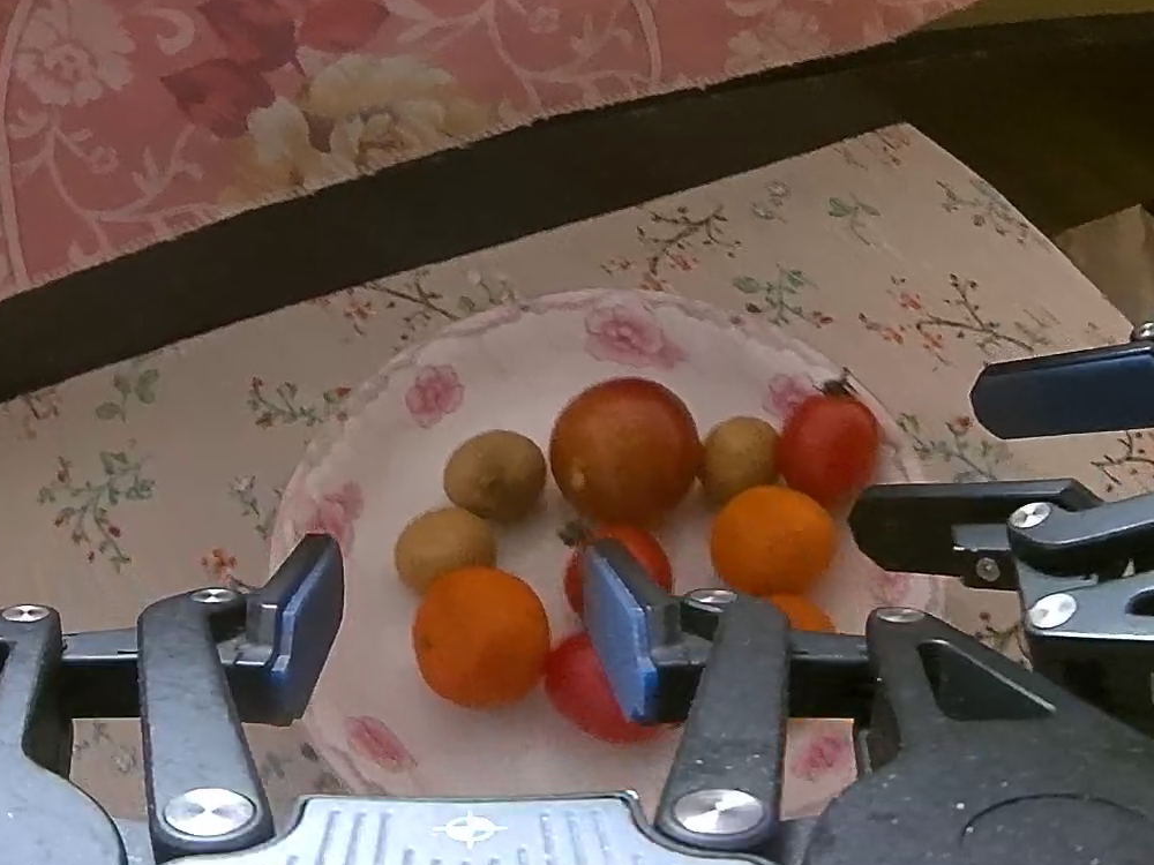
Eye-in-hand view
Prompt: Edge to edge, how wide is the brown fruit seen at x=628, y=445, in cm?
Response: Approximately 4.3 cm

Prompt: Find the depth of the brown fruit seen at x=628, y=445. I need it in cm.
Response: Approximately 22.9 cm

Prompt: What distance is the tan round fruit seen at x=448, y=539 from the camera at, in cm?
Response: Approximately 22.5 cm

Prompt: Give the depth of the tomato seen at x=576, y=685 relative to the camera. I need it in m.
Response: Approximately 0.197 m

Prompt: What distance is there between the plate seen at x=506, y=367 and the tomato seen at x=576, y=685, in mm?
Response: Approximately 111 mm

